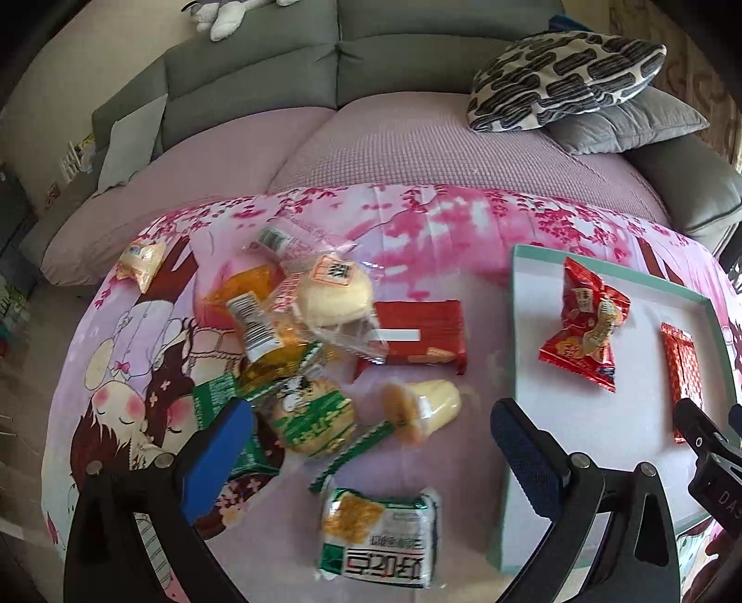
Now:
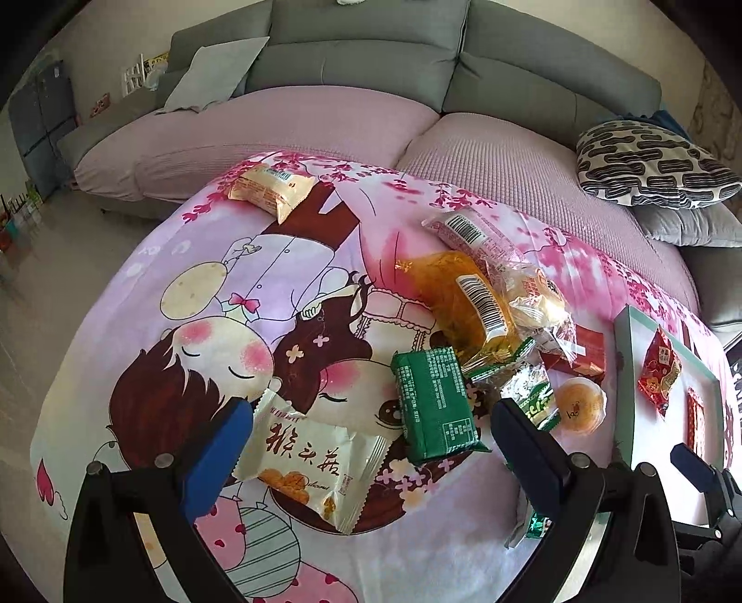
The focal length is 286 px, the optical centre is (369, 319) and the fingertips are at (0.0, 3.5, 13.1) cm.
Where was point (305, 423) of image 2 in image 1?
[150, 452]
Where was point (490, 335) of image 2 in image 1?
[255, 353]
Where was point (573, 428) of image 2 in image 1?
[409, 440]
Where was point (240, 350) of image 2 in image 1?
[125, 403]
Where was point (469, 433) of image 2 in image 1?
[245, 456]
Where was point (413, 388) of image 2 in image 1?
[201, 417]
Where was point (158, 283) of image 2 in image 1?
[83, 364]
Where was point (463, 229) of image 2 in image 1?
[270, 239]
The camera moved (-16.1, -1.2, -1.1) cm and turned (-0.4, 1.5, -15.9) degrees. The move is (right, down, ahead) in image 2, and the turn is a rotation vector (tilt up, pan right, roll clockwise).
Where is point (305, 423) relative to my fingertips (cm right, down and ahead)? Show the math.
In image 1: (150, 452)
Lens distortion: too large to triangulate
Depth by eye ≈ 16.4 cm
Right of the camera ≈ -3.9 cm
Down from the camera ≈ 6.4 cm
Offset = (right, down, depth) − fingertips = (-3.9, 6.4, 16.4) − (0.0, 3.5, 13.1) = (-3.9, 2.9, 3.3) cm
Between the fingers? no
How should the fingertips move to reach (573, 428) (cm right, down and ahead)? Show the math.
In image 1: (409, 440)
Lens distortion: too large to triangulate
Depth by eye ≈ 16.8 cm
Right of the camera ≈ 15.9 cm
Down from the camera ≈ 8.5 cm
Offset = (right, down, depth) − fingertips = (15.9, 8.5, 16.8) − (0.0, 3.5, 13.1) = (15.9, 5.0, 3.7) cm
Between the fingers? no
